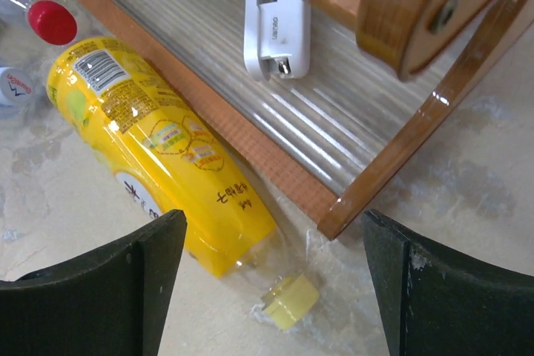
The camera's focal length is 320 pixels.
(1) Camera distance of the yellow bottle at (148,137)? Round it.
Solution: about 18 cm
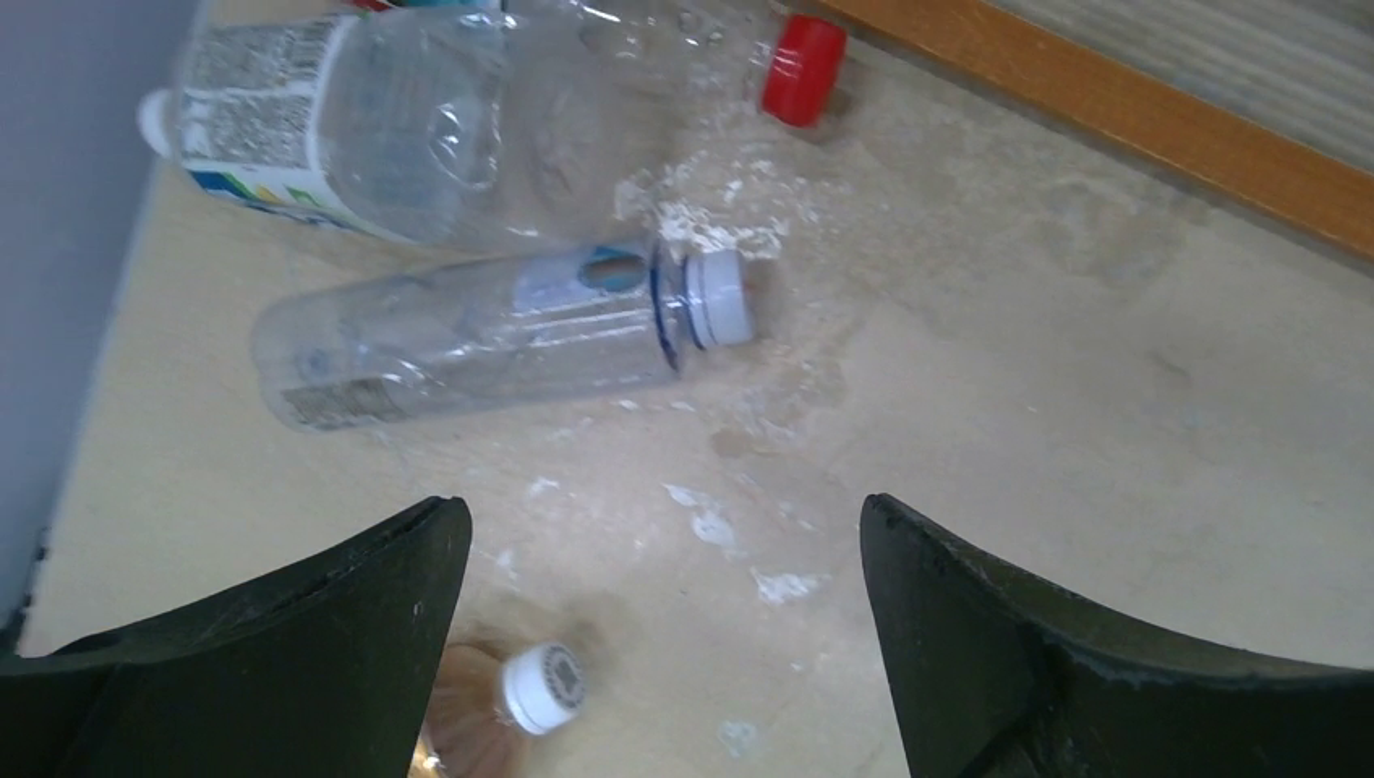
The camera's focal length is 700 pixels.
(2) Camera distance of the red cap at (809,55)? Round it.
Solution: about 21 cm
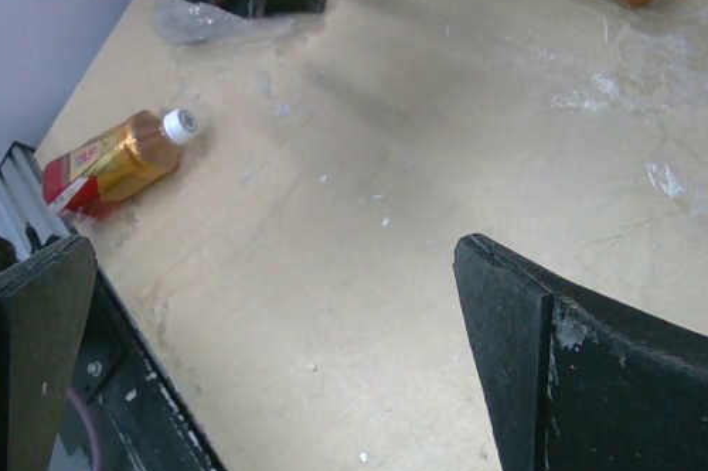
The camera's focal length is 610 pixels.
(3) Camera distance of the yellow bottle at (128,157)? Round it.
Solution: about 58 cm
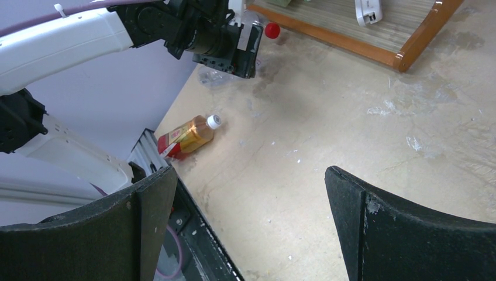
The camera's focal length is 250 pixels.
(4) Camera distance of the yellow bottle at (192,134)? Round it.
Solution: about 58 cm
